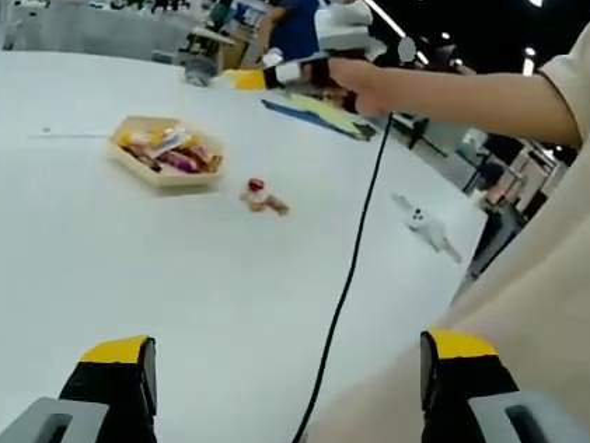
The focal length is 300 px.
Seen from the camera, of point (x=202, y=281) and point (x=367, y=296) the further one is point (x=367, y=296).
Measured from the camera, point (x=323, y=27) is 31.1 cm away.
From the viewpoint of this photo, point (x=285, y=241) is 44.6 cm away.
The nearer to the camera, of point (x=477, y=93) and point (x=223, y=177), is point (x=477, y=93).
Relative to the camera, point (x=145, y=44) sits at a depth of 193.6 cm.
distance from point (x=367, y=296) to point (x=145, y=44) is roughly 257.4 cm
